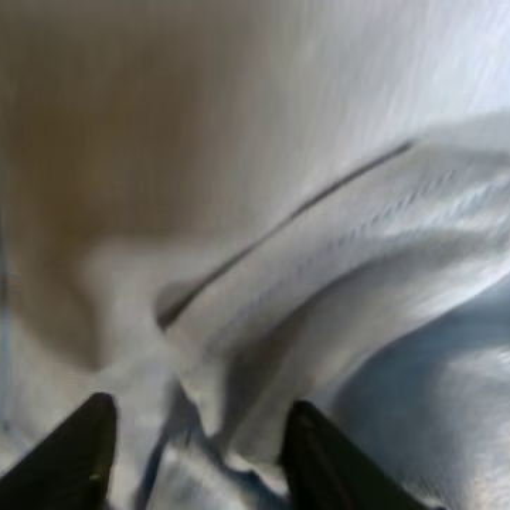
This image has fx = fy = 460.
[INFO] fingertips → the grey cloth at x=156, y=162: 5.4 centimetres
